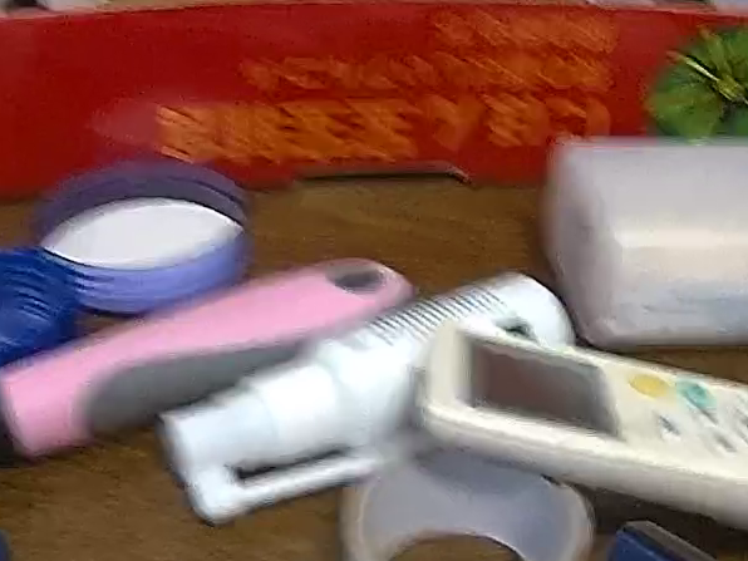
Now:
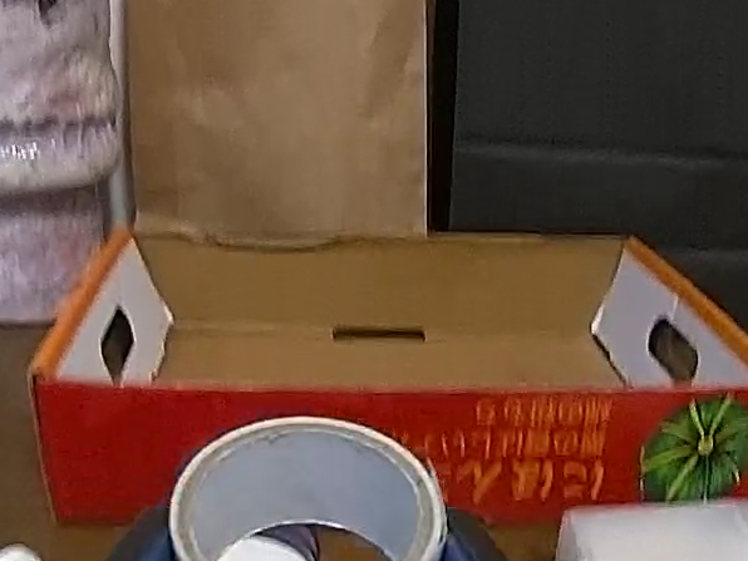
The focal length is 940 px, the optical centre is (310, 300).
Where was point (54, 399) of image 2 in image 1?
out of view
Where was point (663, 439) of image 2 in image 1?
[677, 75]
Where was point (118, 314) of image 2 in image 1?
out of view
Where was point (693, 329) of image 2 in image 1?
out of view
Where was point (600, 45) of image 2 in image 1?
out of view
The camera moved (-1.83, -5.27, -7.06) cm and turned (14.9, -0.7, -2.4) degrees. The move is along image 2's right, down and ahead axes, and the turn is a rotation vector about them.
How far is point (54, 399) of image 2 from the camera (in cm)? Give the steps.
Match in image 1: out of view, so can't triangulate
Depth ≈ 37.8 cm
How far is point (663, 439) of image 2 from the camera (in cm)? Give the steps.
Match in image 1: (677, 75)
Lens distortion: too large to triangulate
Depth ≈ 38.6 cm
